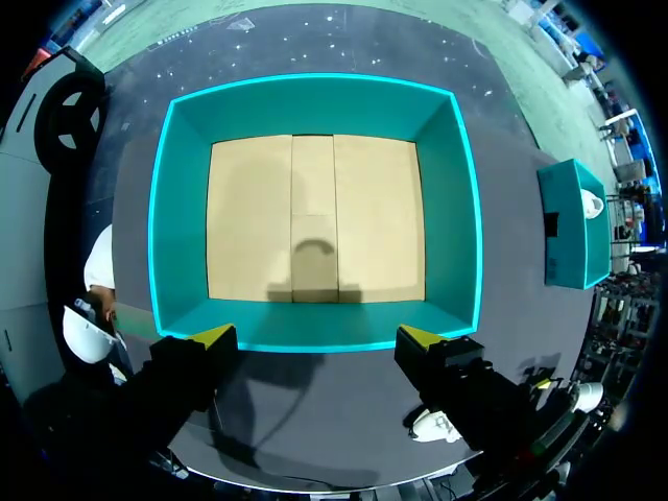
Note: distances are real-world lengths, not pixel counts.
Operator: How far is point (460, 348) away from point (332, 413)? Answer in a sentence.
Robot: They're about 0.389 metres apart.
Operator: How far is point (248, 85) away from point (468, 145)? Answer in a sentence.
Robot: They're about 0.267 metres apart.
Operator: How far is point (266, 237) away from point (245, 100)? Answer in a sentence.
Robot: They're about 0.201 metres apart.
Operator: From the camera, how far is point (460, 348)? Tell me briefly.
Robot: Somewhere near 0.065 metres.
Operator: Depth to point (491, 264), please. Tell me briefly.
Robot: 0.343 metres.
